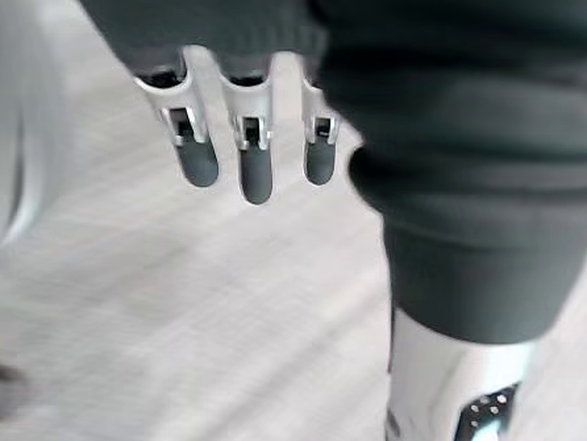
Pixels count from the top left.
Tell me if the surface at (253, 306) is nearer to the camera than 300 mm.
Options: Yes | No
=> No
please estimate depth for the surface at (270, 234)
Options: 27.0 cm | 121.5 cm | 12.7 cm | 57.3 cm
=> 57.3 cm
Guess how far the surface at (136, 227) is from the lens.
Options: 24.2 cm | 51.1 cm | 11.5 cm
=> 51.1 cm
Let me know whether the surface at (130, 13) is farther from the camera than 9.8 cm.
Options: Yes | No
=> No
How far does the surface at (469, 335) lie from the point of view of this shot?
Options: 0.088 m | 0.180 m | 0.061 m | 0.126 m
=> 0.061 m
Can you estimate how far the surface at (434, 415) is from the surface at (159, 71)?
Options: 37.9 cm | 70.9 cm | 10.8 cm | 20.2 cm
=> 10.8 cm
